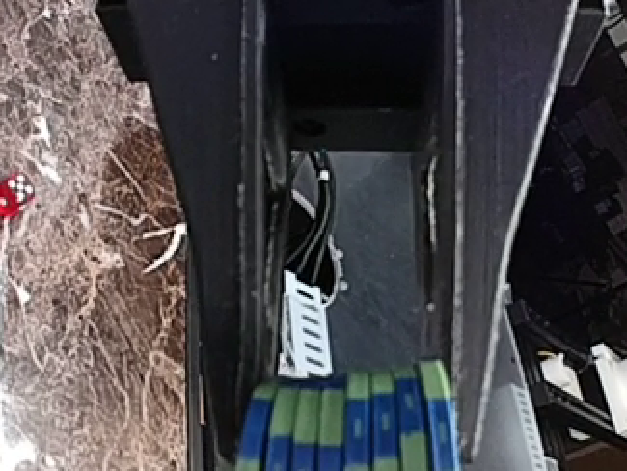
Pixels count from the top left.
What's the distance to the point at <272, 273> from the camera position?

About 10.5 centimeters.

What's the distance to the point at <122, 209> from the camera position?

About 37.2 centimeters.

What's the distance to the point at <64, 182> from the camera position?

About 34.4 centimeters.

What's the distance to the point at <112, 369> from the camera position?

About 31.4 centimeters.

